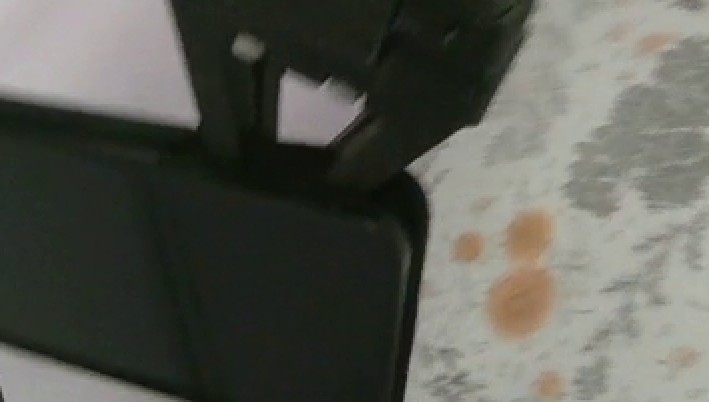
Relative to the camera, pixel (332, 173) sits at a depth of 194 mm.
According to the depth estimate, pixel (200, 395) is 230 mm from the camera.
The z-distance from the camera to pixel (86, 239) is 216 mm.
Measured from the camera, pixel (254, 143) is 198 mm away.
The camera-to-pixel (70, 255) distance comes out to 221 mm.
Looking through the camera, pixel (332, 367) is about 212 mm away.
